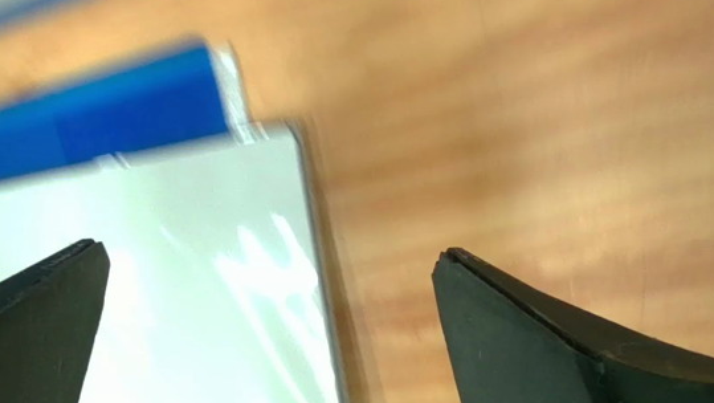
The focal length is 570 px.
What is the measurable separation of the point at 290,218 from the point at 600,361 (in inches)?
7.16

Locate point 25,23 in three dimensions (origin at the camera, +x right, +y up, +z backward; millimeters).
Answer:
(-163, 88, -257)

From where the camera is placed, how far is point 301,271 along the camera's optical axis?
25.3cm

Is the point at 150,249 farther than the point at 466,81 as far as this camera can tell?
Yes

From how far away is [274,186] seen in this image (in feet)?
0.818

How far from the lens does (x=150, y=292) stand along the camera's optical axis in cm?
26.7

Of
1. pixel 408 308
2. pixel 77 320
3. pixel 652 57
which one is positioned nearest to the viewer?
pixel 77 320

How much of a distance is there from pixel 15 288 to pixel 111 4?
19.4 centimetres

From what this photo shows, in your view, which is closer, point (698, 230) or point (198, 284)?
point (698, 230)

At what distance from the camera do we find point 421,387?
0.833ft

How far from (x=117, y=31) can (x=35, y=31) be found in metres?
0.046

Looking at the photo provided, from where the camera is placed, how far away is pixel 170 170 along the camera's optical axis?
10.10 inches

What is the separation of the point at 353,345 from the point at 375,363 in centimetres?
1.2

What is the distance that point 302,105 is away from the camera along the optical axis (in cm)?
24.3

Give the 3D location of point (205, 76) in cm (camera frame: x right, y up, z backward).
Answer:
(-6.8, 5.6, -24.7)

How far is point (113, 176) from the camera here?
261 mm

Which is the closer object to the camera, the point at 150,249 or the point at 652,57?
the point at 652,57

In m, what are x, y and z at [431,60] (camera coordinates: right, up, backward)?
(0.028, 0.056, -0.233)

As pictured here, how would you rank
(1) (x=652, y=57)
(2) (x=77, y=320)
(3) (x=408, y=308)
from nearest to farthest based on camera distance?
(2) (x=77, y=320), (1) (x=652, y=57), (3) (x=408, y=308)

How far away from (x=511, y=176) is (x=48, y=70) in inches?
8.63

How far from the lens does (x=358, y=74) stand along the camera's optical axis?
0.780 ft

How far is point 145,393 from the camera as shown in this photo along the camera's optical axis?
0.903ft

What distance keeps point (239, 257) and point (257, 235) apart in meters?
0.014
